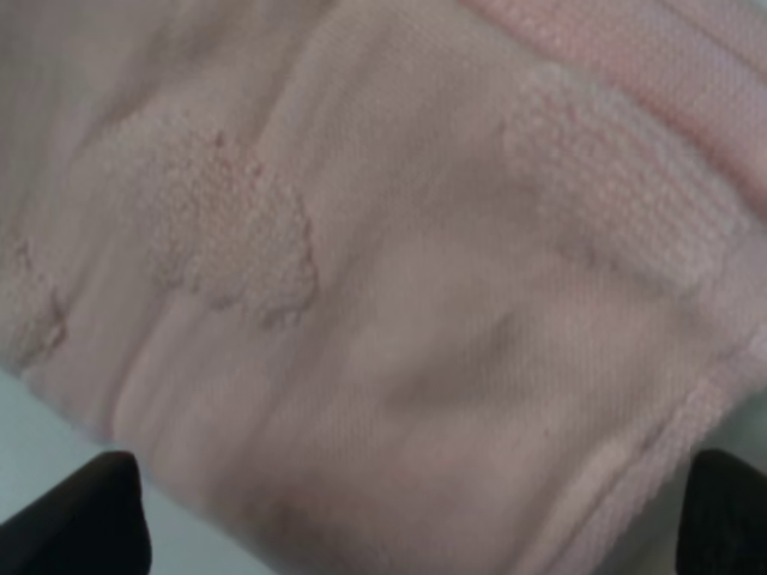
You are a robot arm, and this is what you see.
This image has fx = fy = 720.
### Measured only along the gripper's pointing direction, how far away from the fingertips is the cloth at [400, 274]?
Roughly 0.016 m ahead of the tips.

